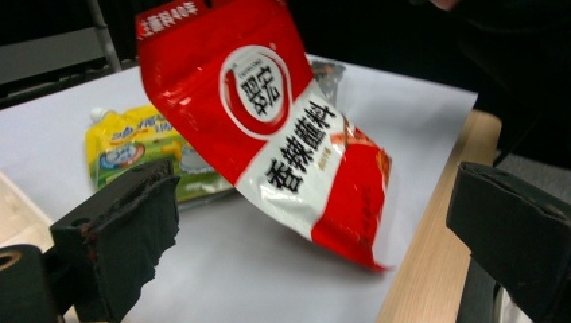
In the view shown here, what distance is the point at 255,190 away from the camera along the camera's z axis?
18.1 cm

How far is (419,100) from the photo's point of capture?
1.355 ft

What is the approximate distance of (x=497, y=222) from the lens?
0.07 metres

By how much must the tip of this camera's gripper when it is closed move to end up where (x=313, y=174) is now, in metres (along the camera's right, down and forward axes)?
(0.011, 0.002, 0.105)

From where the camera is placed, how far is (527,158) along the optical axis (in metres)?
1.16

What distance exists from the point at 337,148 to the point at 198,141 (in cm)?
12.5

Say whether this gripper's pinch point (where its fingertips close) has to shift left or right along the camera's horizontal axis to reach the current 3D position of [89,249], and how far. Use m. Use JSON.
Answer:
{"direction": "left", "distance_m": 0.048}

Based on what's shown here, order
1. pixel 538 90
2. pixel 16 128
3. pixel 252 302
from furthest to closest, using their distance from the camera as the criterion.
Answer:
pixel 16 128 > pixel 538 90 > pixel 252 302

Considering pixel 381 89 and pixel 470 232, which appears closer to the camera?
pixel 470 232

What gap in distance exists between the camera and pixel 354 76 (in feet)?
1.57

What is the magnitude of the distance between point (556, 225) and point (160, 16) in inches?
7.55

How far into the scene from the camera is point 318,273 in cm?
20.6

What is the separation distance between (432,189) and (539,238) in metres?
0.23

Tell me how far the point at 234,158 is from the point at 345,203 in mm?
91

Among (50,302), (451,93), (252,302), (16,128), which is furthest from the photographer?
(451,93)

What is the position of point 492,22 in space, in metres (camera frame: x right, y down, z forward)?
(0.184, -0.124, 0.257)

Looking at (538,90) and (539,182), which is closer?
(538,90)

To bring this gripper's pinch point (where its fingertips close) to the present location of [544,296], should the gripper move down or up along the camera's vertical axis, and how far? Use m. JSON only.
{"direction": "down", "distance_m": 0.022}

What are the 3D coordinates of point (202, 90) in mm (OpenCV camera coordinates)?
(-50, -43, 176)

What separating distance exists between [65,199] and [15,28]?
1719 mm

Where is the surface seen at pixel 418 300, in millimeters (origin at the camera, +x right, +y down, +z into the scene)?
(97, 102, 212)

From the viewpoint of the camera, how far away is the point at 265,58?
224mm

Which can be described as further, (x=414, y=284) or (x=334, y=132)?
(x=334, y=132)

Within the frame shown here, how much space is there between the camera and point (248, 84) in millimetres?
205

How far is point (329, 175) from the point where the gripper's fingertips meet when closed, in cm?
11.7

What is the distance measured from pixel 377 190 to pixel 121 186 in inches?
8.11

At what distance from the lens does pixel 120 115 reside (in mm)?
353
